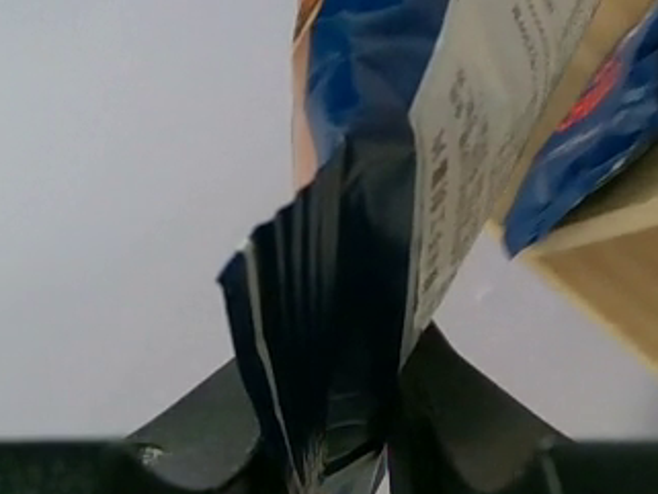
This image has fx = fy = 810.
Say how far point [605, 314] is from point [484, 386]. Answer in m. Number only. 0.353
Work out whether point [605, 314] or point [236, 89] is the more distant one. point [236, 89]
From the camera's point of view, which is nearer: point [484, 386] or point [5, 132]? point [484, 386]
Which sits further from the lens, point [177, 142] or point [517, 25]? point [177, 142]
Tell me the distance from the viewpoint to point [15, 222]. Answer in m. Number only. 0.765
